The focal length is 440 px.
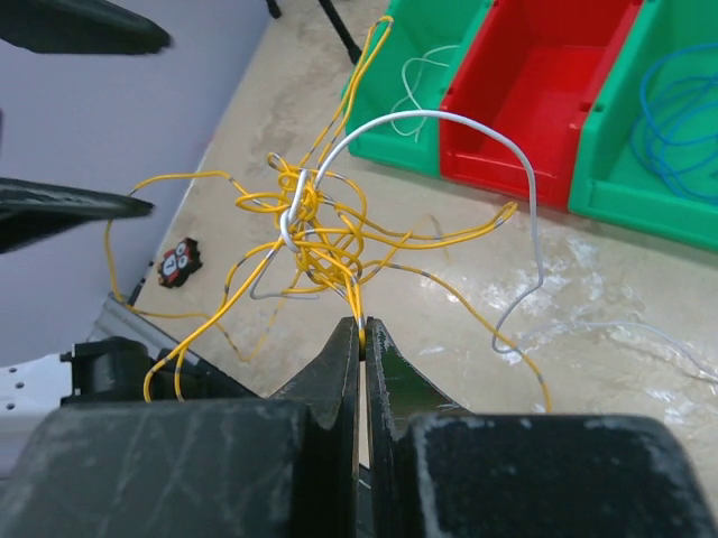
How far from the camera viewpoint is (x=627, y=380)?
31.0cm

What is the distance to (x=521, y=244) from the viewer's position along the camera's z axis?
382 mm

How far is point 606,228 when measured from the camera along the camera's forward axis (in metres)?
0.35

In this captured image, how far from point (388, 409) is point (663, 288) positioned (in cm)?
32.3

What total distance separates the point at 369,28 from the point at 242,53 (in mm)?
289

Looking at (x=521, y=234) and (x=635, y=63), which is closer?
(x=635, y=63)

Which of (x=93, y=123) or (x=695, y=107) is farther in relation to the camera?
(x=93, y=123)

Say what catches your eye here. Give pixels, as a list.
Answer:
- blue cable (679, 123)
- white cable (447, 116)

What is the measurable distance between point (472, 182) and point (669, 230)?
0.511ft

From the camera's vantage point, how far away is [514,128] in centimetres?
41.7

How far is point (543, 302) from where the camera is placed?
35.8cm

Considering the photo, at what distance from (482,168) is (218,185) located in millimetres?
419

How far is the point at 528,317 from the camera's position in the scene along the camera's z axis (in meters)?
0.36

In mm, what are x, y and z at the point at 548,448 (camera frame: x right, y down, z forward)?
(13, 12, 31)

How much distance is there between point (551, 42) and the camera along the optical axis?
417 mm

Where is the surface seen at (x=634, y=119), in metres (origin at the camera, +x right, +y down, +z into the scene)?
(0.212, -0.125, 0.348)

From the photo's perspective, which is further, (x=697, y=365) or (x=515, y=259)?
(x=515, y=259)

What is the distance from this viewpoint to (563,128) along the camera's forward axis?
39.1cm
